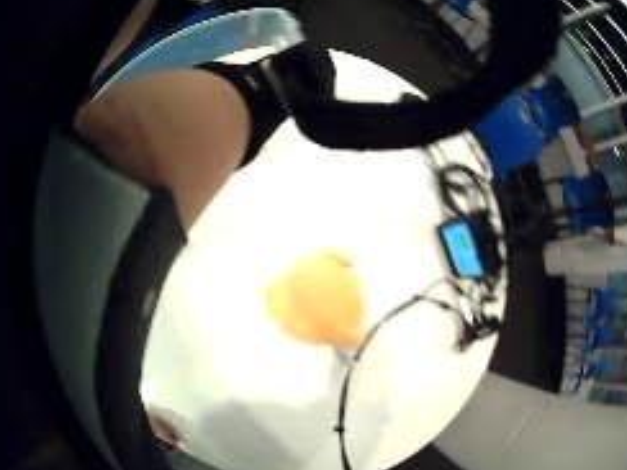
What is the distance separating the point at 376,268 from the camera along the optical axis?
0.326 metres

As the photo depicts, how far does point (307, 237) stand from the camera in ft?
1.077

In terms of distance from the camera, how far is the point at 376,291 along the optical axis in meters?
0.319

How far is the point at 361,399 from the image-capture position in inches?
11.40

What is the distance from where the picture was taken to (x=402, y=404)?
0.949 feet

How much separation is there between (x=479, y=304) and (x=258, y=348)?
0.415 metres

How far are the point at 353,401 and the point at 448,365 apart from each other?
7.88 inches

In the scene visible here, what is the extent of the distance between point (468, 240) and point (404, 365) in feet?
0.824

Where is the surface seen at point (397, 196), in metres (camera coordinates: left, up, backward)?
(-0.146, 0.069, -0.349)

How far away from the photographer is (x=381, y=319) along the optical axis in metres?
0.311

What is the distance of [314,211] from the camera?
0.337 m

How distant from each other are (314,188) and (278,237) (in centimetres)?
9.8

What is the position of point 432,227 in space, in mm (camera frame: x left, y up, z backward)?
(-217, 14, -342)

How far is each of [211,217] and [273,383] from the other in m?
0.276

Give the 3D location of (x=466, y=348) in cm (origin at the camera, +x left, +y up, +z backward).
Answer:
(-29.0, -23.8, -30.4)

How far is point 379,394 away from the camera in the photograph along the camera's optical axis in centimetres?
29.3

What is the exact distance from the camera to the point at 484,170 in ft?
1.213

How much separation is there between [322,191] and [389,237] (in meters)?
0.136
